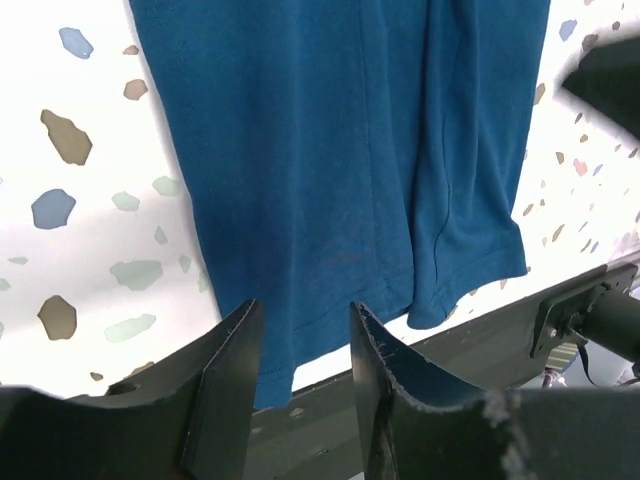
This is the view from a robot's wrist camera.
Operator: Depth to the navy fabric at column 330, row 151, please. A rough figure will do. Reply in plain English.
Robot: Along the camera's viewing axis, the navy fabric at column 330, row 151 is 184 millimetres out.
Operator: Check whether the distance from the camera to the point at column 402, row 295 exceeds 100 millimetres.
Robot: Yes
Operator: Please compare the point at column 56, row 145 and the point at column 323, row 50 and say which is nearer to the camera. Reply in plain English.
Robot: Comparing the point at column 56, row 145 and the point at column 323, row 50, the smaller distance from the camera belongs to the point at column 56, row 145.
Operator: How much farther away does the point at column 421, row 351 sit than the point at column 243, row 117? A rough figure will do. Reply in plain English.
Robot: From the camera, the point at column 421, row 351 is more distant than the point at column 243, row 117 by 147 millimetres.
Operator: Can you tell how far the point at column 550, row 193 is from the camera? A rough figure will do. Reply in plain English.
Robot: In this image, the depth of the point at column 550, row 193 is roughly 319 millimetres.
Operator: What's the depth of the point at column 586, row 294 in this frame? A rough figure will do. Reply in plain English.
Robot: Seen from the camera, the point at column 586, row 294 lies at a depth of 414 millimetres.
Operator: Say how far the point at column 243, row 117 is from the navy fabric at column 330, row 151. A rough figure will do. Reply in plain English.
Robot: The vector from the point at column 243, row 117 to the navy fabric at column 330, row 151 has a length of 45 millimetres.
